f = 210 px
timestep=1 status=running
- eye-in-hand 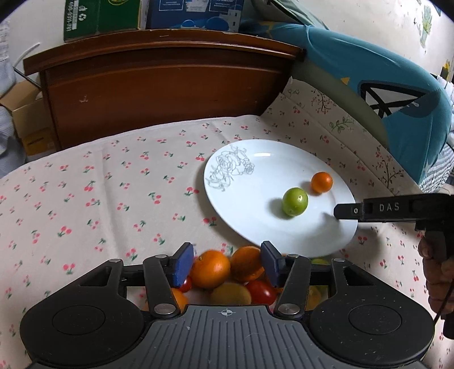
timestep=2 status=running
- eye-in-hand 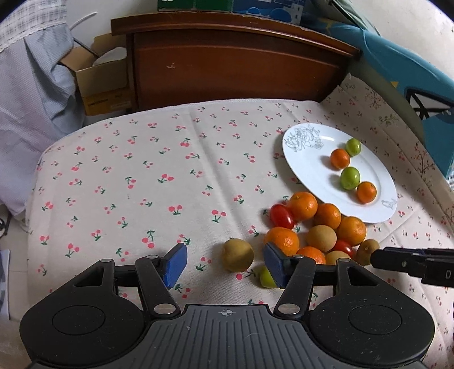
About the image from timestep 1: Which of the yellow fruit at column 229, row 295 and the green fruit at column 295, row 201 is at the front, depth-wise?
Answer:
The yellow fruit, it seems.
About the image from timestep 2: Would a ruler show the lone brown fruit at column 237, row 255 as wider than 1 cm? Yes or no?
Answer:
Yes.
